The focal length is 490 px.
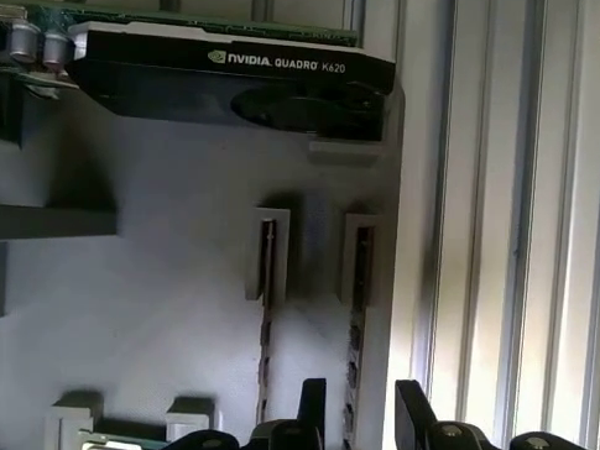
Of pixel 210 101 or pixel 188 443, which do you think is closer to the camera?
pixel 188 443

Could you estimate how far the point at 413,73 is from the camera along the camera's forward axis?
20.8cm

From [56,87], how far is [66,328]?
0.316 feet

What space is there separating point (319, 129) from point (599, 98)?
0.420 ft

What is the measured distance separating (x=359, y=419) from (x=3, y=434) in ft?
0.49

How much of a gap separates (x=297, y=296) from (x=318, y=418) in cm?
8.3

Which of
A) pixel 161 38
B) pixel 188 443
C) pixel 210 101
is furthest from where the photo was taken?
pixel 210 101

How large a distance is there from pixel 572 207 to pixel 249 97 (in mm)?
152

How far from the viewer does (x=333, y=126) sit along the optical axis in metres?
0.18

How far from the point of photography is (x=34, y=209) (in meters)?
0.15

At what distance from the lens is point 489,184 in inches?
8.22

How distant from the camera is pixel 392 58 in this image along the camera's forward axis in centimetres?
20.8

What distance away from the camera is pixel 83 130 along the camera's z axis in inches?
8.03

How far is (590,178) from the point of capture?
20.9 centimetres

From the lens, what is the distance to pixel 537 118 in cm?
20.9

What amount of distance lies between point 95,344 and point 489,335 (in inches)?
6.63

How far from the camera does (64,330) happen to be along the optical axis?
0.20m

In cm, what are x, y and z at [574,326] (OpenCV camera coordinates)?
(12.3, 4.6, 21.0)

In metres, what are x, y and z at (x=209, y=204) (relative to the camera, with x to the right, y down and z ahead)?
(-0.037, -0.008, 0.203)

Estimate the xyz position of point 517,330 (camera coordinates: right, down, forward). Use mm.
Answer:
(97, 47, 210)

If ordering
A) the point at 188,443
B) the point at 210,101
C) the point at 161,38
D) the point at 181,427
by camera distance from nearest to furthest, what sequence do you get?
the point at 188,443 → the point at 161,38 → the point at 210,101 → the point at 181,427

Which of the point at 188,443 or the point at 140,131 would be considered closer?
the point at 188,443
